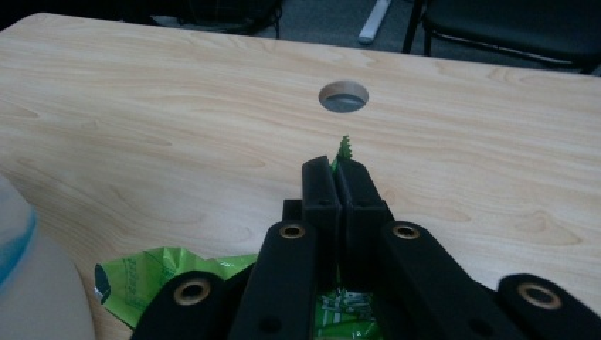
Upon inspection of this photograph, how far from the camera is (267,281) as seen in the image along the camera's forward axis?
57 millimetres

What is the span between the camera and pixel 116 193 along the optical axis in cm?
26.3

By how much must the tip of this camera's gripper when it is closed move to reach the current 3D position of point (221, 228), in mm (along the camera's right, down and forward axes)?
(-68, 38, 121)

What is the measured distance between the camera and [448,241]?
0.21 meters

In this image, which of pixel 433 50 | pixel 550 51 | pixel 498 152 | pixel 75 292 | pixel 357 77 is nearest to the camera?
pixel 75 292

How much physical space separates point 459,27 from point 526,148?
54.4cm

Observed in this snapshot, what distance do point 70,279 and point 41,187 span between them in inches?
4.90

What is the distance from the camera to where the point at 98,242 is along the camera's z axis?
0.774 ft

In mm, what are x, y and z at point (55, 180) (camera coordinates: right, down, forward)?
(-222, 10, 279)

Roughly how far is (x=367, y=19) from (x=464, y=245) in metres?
1.47

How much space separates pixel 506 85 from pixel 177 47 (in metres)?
0.38

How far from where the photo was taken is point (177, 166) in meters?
0.27

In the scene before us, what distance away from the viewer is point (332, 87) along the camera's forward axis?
0.33m

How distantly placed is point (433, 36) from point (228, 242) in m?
0.72

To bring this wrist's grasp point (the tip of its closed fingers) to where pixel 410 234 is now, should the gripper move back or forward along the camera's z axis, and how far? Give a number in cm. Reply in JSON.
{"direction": "back", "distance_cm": 4.0}

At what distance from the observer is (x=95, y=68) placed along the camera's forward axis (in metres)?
0.39

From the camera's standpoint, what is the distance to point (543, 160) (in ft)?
0.79

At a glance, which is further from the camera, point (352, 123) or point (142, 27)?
point (142, 27)

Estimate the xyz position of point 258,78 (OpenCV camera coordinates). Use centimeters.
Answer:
(-4.6, -10.1, 34.1)

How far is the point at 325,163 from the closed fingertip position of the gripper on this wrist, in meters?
0.009

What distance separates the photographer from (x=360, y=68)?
1.094 ft

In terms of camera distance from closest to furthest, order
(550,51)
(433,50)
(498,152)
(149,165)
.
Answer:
(498,152) → (149,165) → (550,51) → (433,50)

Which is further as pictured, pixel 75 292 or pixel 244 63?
pixel 244 63

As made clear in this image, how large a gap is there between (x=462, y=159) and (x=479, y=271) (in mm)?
92

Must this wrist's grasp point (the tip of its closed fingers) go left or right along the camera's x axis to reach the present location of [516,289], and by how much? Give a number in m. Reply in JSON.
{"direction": "right", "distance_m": 0.031}

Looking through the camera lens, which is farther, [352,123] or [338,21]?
[338,21]

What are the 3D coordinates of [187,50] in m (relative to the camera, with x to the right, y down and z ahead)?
(-0.143, -0.153, 0.392)
